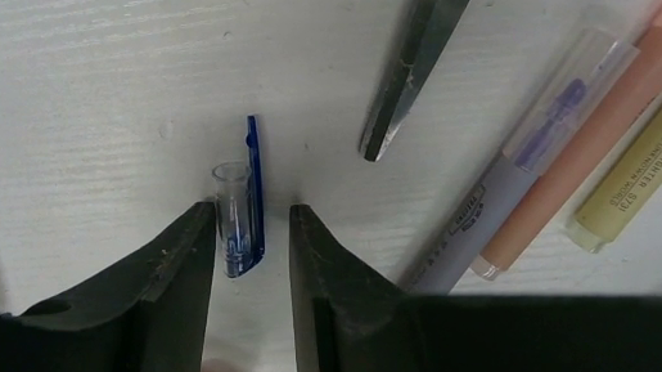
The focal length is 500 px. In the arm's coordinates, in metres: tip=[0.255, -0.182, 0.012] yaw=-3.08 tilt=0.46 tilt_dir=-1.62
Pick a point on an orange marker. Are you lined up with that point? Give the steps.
Orange marker: pixel (657, 63)
Spot straight below the gripper: (250, 211)
Error right in the picture: about 0.100 m
Error up in the picture: about 0.047 m
Picture right, in the arm's axes = (cos(yaw), sin(yaw)) = (cos(-3.08), sin(-3.08)) = (-0.998, -0.062)
Picture up, in the arm's axes = (-sin(yaw), cos(yaw)) = (0.062, -0.998)
Move = error right * picture right + error up * picture up = 0.100 * (-0.998, -0.062) + 0.047 * (0.062, -0.998) = (-0.097, -0.053) m
Target = tip + move = (0.255, -0.182) + (-0.097, -0.053) = (0.158, -0.235) m
Distance to move = sqrt((-0.097)^2 + (-0.053)^2) = 0.111 m
Lined up (within 0.02 m)? 0.111 >= 0.02, so no
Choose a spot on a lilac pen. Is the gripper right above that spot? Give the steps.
Lilac pen: pixel (595, 62)
Spot straight below the gripper: (250, 211)
Error right in the picture: about 0.087 m
Error up in the picture: about 0.047 m
Picture right, in the arm's axes = (cos(yaw), sin(yaw)) = (cos(-3.08), sin(-3.08)) = (-0.998, -0.062)
Picture up, in the arm's axes = (-sin(yaw), cos(yaw)) = (0.062, -0.998)
Move = error right * picture right + error up * picture up = 0.087 * (-0.998, -0.062) + 0.047 * (0.062, -0.998) = (-0.084, -0.052) m
Target = tip + move = (0.255, -0.182) + (-0.084, -0.052) = (0.171, -0.234) m
Distance to move = sqrt((-0.084)^2 + (-0.052)^2) = 0.099 m
Lined up (within 0.02 m)? 0.099 >= 0.02, so no
